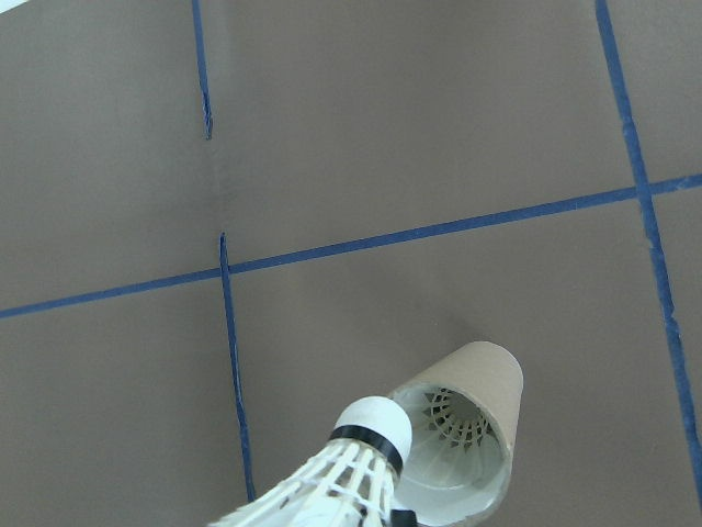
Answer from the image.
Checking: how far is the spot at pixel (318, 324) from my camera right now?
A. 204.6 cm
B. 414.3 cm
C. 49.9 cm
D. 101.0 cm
C. 49.9 cm
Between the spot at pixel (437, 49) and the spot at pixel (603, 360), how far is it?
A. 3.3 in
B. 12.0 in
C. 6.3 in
B. 12.0 in
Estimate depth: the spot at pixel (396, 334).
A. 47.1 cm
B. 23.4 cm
A. 47.1 cm
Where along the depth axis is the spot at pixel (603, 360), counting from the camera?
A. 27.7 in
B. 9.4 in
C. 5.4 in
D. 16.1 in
D. 16.1 in
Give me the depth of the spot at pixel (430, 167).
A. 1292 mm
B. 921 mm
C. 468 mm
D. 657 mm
C. 468 mm
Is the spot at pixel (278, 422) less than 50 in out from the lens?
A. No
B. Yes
B. Yes
